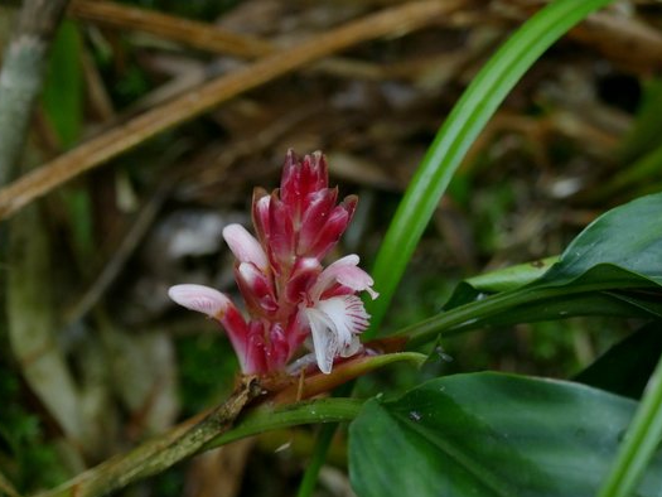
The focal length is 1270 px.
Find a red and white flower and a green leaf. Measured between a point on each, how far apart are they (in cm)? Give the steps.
Red and white flower: pixel (291, 275), depth ~ 24.7 cm
Green leaf: pixel (64, 85), depth ~ 39.3 cm
Gap in the image plane ~ 9.4 cm
Depth gap = 39.3 - 24.7 = 14.6 cm
Total distance = sqrt(gap in the image plane**2 + depth gap**2) = sqrt(9.4**2 + 14.6**2) = 17.4 cm
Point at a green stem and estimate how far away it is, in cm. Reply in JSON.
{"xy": [290, 418], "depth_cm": 25.0}
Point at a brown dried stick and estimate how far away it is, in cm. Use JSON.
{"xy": [119, 473], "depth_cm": 27.1}
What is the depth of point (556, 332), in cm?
40.8
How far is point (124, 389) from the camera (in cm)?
41.9
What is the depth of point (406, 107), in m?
0.44
